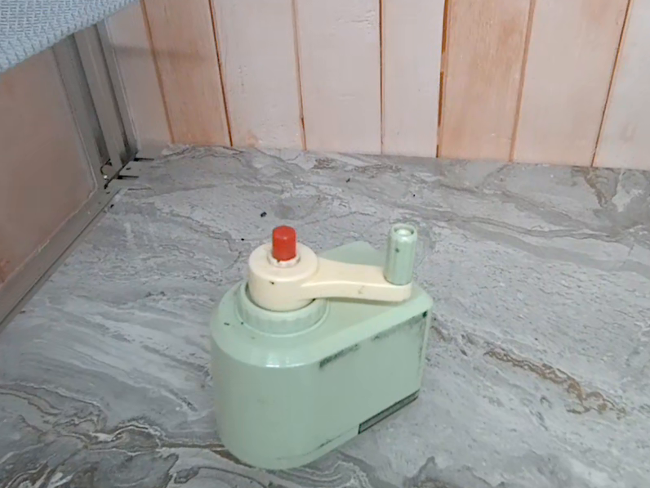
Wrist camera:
<question>The surface at (162, 212) or the green crank sharpener @ (321, 362): which one is farther away from the camera?</question>
<answer>The surface at (162, 212)</answer>
<question>The surface at (395, 335) or the surface at (460, 238): which one is farther away from the camera?</question>
<answer>The surface at (460, 238)</answer>
<question>The surface at (426, 149) or the surface at (610, 476): which one is farther away from the camera?</question>
<answer>The surface at (426, 149)</answer>
<question>The surface at (597, 424) or the surface at (182, 287): which one is farther away from the camera?</question>
<answer>The surface at (182, 287)</answer>
<question>Give an estimate of the distance between the surface at (610, 476) and the green crank sharpener @ (321, 362). Use centimeters.</question>
<answer>Roughly 13.3 centimetres</answer>
<question>Kindly provide the distance between the surface at (395, 335) and the surface at (597, 424). Use centimeters.</question>
<answer>Roughly 10.7 centimetres</answer>
<question>Can you measure the surface at (182, 287) to the surface at (426, 149)? Use centimeters.</question>
<answer>Roughly 23.2 centimetres</answer>
<question>Measure how far the surface at (162, 212) and the surface at (460, 238) are from each other. Use centimeters.</question>
<answer>Roughly 21.0 centimetres</answer>
